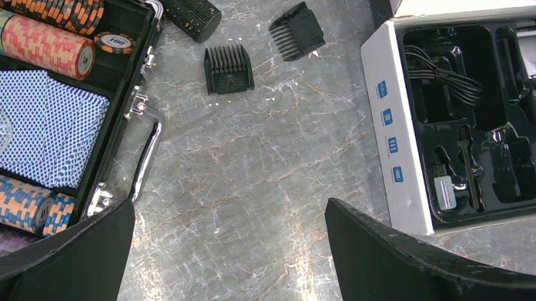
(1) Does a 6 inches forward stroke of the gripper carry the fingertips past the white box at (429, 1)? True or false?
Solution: False
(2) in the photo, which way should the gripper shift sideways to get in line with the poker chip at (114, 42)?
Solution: left
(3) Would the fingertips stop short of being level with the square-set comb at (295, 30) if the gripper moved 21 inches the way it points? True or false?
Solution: False
